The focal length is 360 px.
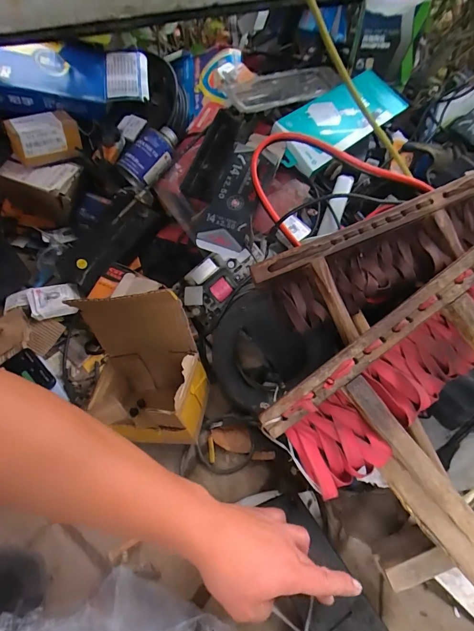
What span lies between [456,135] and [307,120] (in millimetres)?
257

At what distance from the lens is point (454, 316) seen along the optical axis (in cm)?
38.2

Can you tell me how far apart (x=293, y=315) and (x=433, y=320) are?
0.15 metres

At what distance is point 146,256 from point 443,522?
1.896 ft

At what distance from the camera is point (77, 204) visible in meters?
0.70

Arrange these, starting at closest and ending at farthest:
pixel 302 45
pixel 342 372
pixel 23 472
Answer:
pixel 23 472
pixel 342 372
pixel 302 45

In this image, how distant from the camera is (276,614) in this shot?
39.5 centimetres

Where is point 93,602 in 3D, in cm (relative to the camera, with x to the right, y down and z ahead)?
(-14.1, 28.2, 35.7)

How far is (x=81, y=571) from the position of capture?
0.41 meters

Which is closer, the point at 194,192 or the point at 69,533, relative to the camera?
the point at 69,533

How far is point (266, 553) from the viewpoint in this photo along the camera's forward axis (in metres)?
0.31

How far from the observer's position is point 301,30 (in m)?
0.77

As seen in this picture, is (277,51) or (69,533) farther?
(277,51)

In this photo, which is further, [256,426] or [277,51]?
[277,51]

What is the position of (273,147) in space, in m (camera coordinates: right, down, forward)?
(0.059, -0.271, 0.585)

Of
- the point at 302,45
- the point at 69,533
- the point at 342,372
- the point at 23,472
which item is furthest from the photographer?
the point at 302,45

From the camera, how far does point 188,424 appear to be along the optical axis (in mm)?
449

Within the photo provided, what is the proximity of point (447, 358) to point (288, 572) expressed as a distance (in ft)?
0.90

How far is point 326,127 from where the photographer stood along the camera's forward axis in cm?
63.1

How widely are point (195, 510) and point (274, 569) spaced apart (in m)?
0.09

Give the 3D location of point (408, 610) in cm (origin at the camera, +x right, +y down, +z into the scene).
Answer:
(18.7, 32.2, 39.6)

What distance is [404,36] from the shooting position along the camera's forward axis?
0.66m

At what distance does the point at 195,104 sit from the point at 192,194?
23.6cm
